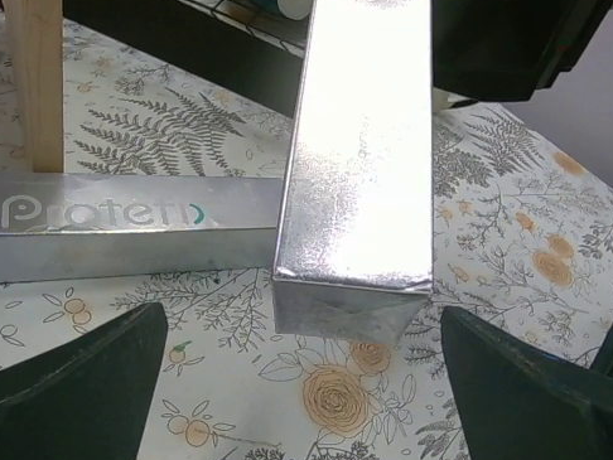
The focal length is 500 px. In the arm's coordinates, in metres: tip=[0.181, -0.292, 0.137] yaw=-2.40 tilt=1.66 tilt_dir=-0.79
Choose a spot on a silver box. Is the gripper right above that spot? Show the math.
Silver box: pixel (37, 227)
Where the gripper would land: (302, 317)
Error right in the picture ~ -0.105 m
Error up in the picture ~ 0.080 m
Picture right, in the arm's axes = (cos(yaw), sin(yaw)) = (cos(-2.40), sin(-2.40)) = (-0.737, -0.675)
Picture up, in the arm's axes = (-sin(yaw), cos(yaw)) = (0.675, -0.737)
Move = error right * picture right + error up * picture up = -0.105 * (-0.737, -0.675) + 0.080 * (0.675, -0.737) = (0.131, 0.012) m
New position = tip + move = (0.181, -0.292) + (0.131, 0.012) = (0.312, -0.280) m
Length of the move = sqrt(0.131**2 + 0.012**2) = 0.132 m
Lined up (within 0.02 m)? 0.132 >= 0.02, so no
